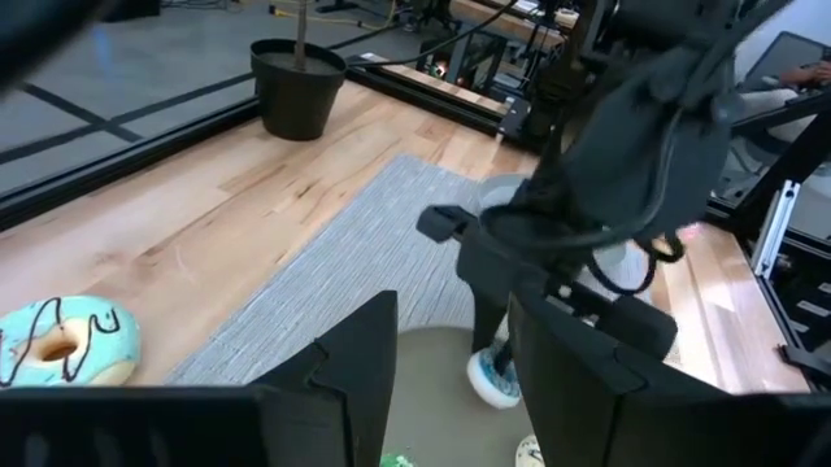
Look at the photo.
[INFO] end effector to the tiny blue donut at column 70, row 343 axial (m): 0.128
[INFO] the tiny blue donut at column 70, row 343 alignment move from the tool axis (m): 0.231 left, 0.097 down
